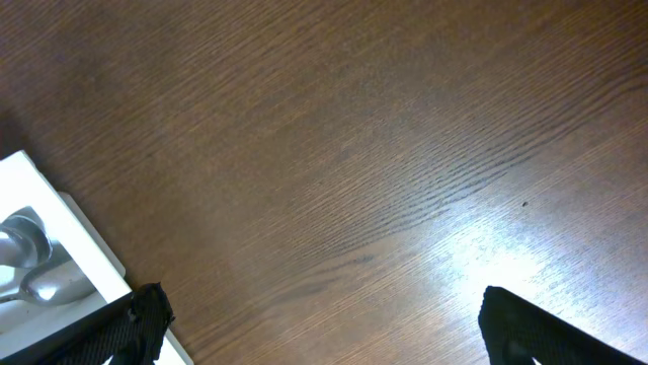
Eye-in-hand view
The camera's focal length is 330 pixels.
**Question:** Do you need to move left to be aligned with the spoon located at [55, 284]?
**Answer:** Yes.

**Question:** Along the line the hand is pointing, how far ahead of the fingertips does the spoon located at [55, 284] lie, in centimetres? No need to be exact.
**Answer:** 12 centimetres.

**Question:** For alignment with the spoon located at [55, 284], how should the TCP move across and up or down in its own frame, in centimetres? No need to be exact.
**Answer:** 20 centimetres to the left, 10 centimetres down.

